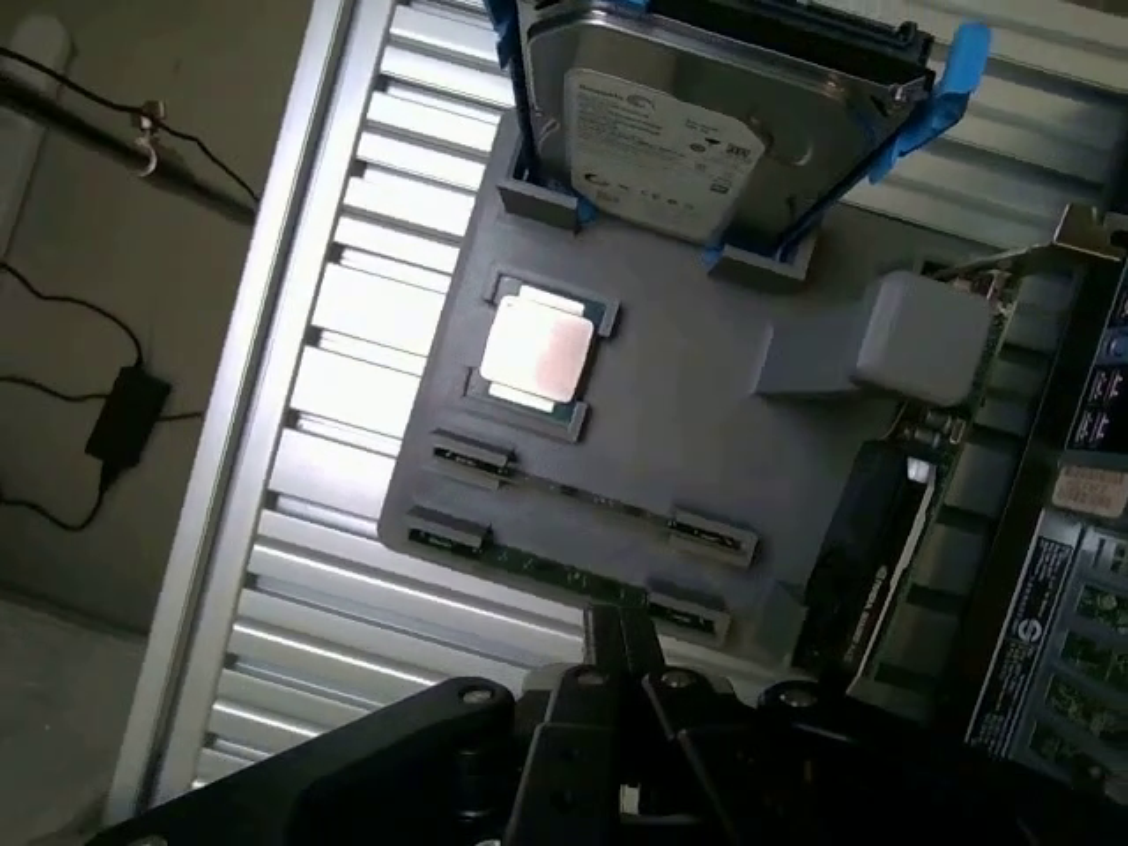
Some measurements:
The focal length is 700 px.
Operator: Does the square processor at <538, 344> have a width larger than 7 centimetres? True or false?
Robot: false
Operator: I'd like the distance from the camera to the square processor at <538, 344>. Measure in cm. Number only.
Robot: 29.6
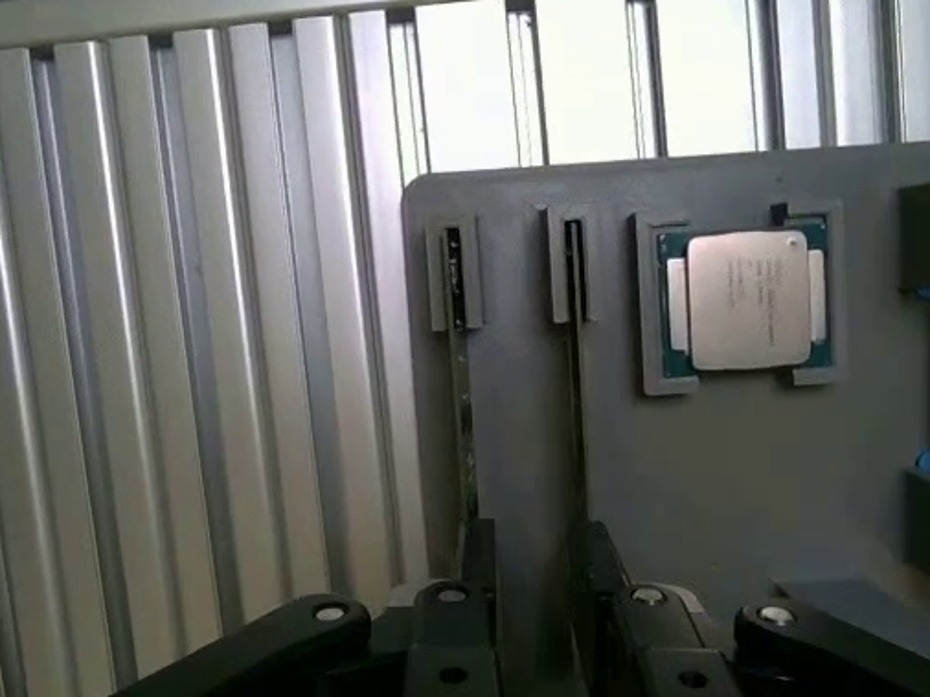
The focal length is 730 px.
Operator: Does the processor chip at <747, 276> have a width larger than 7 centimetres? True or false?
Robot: false
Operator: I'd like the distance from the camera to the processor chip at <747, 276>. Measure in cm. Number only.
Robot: 22.2
